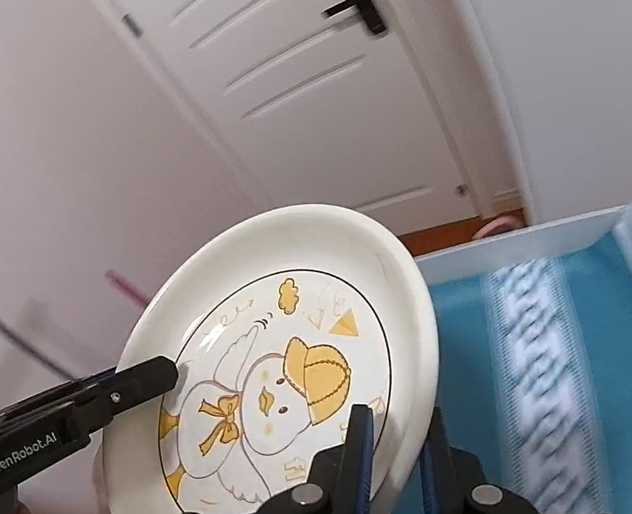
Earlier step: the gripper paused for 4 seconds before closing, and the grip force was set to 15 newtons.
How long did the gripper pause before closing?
The gripper paused for 4 seconds.
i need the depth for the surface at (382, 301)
12.7 centimeters.
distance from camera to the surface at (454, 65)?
95.4 centimeters.
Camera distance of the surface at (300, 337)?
14.6 centimeters.
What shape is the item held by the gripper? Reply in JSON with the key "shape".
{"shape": "round"}
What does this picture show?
A black gripper holds a cream plate decorated with a cartoon duck in a yellow cap, with a white door and a blue patterned cloth behind it.
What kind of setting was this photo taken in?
It was taken indoors, in a room with pale walls and a closed door.
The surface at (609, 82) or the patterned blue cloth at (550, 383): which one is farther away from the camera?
The surface at (609, 82).
